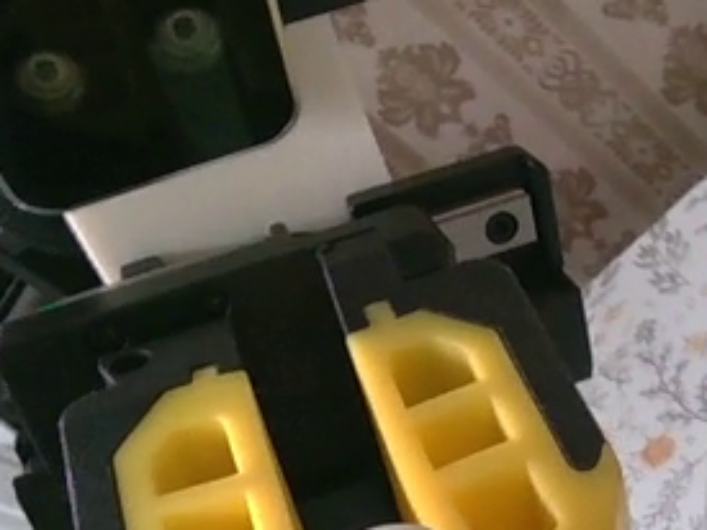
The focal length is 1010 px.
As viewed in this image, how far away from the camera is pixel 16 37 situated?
12.5cm

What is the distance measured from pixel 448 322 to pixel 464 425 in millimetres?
17

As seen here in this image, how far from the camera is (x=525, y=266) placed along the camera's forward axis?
0.573 ft

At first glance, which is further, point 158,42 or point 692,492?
point 692,492

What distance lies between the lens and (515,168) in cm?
17.3

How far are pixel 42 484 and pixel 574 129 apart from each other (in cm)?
59.3

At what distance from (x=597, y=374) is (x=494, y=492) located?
20.02 inches

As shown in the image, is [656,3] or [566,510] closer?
[566,510]

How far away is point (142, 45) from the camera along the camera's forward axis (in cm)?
13.0

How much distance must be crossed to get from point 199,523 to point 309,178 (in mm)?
67

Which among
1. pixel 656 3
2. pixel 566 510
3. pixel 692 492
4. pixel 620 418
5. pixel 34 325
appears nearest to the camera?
pixel 566 510

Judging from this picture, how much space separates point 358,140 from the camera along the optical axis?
171mm

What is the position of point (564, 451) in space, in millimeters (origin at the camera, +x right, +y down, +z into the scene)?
(26, 23, 120)

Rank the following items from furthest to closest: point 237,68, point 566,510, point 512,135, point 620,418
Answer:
point 512,135 > point 620,418 > point 237,68 > point 566,510

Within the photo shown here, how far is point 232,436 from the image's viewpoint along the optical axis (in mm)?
132

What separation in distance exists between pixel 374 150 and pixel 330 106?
12mm

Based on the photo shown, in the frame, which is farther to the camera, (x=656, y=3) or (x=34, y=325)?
(x=656, y=3)

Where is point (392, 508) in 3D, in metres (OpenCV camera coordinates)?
(0.006, 0.039, 0.158)

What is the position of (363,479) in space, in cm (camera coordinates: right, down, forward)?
(0.2, 3.5, 16.2)

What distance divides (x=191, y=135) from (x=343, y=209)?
0.135 ft

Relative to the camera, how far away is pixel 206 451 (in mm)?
134

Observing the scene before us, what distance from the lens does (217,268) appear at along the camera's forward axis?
15.8 cm

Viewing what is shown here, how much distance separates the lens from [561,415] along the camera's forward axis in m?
0.12
